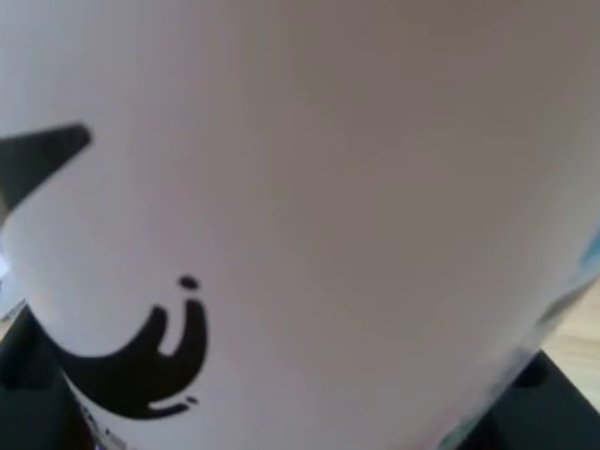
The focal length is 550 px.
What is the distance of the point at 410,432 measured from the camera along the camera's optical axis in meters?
0.07

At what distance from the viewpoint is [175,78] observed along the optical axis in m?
0.04

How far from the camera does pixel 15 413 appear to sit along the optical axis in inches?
2.77

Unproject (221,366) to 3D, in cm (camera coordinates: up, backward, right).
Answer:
(-1.5, -5.7, -0.8)

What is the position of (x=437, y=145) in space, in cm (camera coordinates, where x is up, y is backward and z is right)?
(0.6, -4.6, 1.1)

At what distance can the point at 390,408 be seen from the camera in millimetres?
62

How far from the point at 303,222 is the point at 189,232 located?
1.0cm

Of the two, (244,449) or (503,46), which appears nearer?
(503,46)

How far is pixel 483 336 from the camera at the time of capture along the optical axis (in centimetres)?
5.8

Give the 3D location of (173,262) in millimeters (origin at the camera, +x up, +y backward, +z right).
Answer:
(-4, -50, -12)

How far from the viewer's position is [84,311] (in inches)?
2.22

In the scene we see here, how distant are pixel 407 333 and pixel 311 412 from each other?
14 millimetres

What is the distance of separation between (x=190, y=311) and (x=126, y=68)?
2.4cm

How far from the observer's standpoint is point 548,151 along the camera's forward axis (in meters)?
0.05

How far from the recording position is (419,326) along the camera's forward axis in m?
0.06

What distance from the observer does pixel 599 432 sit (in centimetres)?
7.9

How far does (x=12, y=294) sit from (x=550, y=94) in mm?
403

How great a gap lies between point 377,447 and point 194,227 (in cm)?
3.7

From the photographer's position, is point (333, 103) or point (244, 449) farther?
point (244, 449)

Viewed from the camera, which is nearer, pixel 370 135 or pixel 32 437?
pixel 370 135
